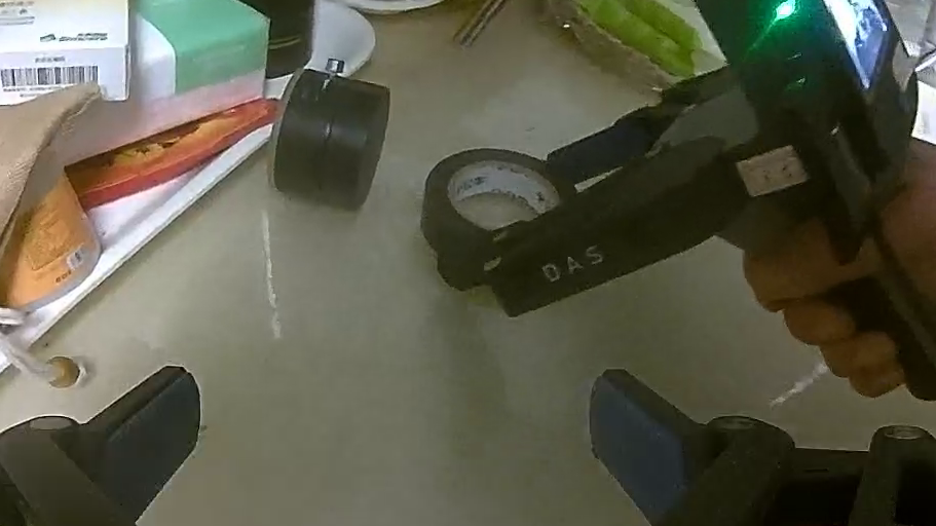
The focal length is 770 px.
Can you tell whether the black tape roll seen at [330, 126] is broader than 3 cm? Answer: yep
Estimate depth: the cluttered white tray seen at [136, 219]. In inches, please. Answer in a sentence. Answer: From where the picture was taken, the cluttered white tray seen at [136, 219] is about 12.5 in away.
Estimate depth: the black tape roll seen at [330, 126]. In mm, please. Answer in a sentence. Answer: From where the picture was taken, the black tape roll seen at [330, 126] is about 320 mm away.
